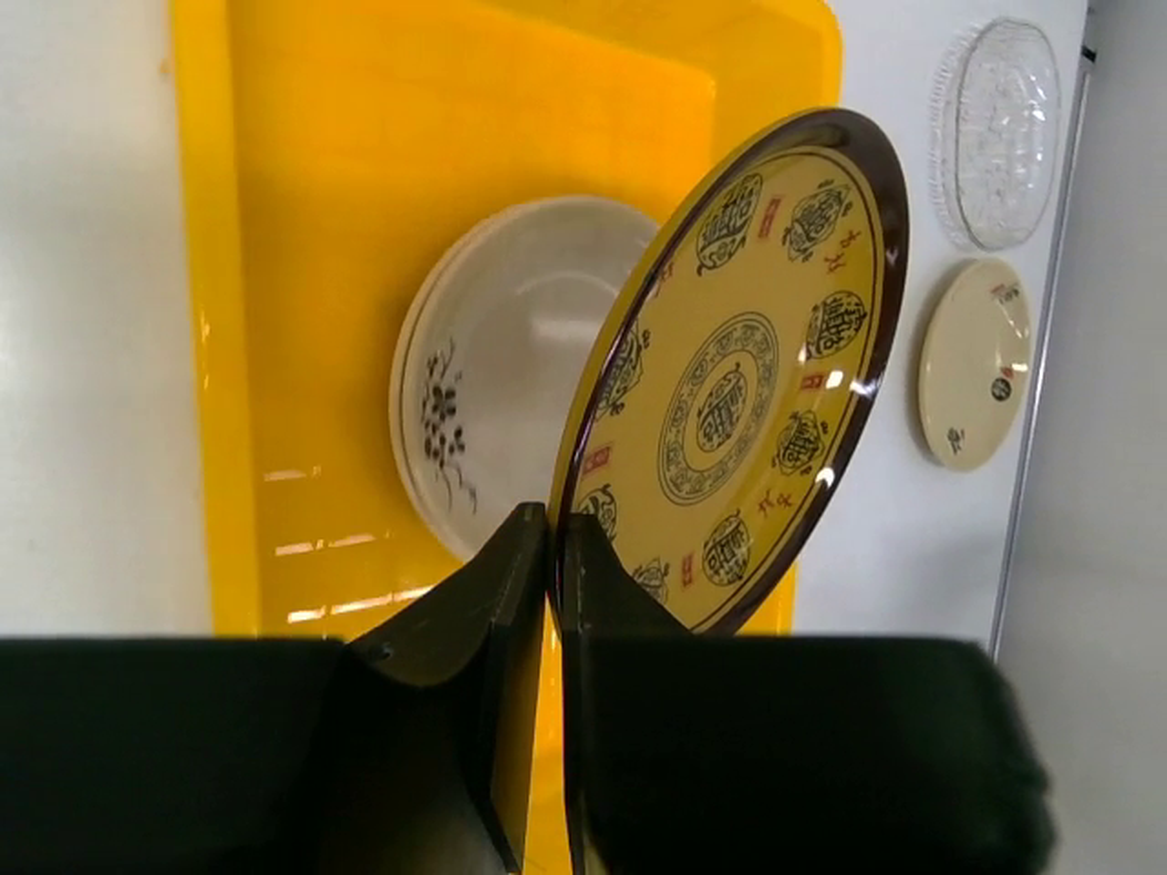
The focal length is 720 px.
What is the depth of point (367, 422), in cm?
26.0
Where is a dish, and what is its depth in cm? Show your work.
Location: (974, 360)
Opposite edges: (974, 263), (974, 467)
Apparent size = 467 - 263 = 204 px
Real size ≈ 15.2 cm
Depth = focal length · real size / apparent size = 720 · 15.2 / 204 = 53.6 cm
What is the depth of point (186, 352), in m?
0.22
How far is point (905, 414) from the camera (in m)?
0.49
